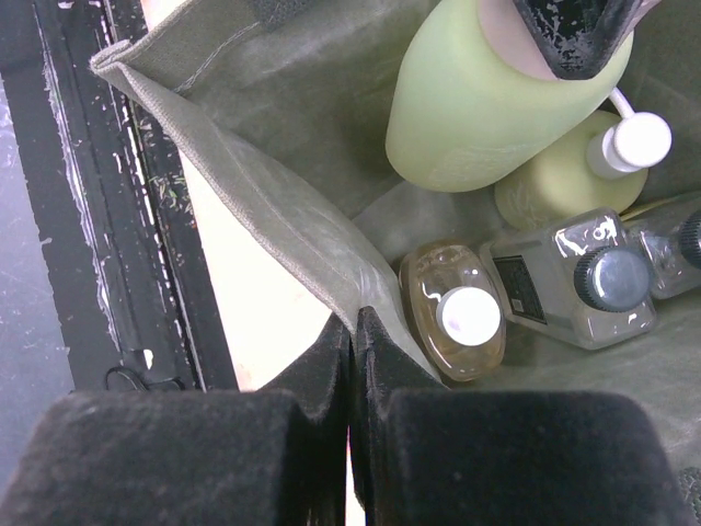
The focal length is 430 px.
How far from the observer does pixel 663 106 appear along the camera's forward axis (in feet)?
0.900

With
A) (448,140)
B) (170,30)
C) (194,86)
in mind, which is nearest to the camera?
(170,30)

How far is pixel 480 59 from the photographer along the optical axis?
0.437 feet

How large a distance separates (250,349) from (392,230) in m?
0.176

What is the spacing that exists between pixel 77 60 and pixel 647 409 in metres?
0.532

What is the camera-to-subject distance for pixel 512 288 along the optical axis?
0.338m

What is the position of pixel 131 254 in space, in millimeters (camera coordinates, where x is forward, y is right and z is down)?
(412, -218, -13)

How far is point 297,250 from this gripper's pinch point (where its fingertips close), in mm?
30

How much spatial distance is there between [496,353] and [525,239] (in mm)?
77

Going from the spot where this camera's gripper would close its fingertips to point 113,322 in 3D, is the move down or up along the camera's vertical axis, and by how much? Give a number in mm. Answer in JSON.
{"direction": "down", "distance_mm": 36}

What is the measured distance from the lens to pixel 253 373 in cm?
41.0

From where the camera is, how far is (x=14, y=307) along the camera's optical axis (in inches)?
16.19

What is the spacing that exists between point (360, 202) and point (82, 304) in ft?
0.933

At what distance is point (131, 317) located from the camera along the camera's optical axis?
41.0cm

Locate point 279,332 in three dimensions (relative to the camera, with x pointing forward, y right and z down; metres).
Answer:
(0.409, -0.074, 0.061)

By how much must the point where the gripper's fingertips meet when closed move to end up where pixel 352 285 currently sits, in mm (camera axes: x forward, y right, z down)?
(2, -1, -10)

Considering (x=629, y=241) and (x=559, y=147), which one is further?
(x=559, y=147)

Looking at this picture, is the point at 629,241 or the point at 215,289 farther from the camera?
the point at 215,289

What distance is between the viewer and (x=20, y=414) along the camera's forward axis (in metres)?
0.410

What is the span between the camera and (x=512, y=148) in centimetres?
16.4

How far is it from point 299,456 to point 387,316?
14.9cm

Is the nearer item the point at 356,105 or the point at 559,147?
the point at 356,105

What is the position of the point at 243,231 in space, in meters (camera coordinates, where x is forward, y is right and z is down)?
(0.412, -0.109, -0.035)

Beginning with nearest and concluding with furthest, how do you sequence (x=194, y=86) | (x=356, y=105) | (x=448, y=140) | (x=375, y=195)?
(x=194, y=86) < (x=448, y=140) < (x=356, y=105) < (x=375, y=195)

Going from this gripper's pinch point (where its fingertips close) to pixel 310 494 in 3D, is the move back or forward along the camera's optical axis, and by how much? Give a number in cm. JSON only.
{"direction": "back", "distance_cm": 9.7}

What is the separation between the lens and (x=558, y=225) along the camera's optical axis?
0.245 m

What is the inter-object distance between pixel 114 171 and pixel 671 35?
44.9 cm
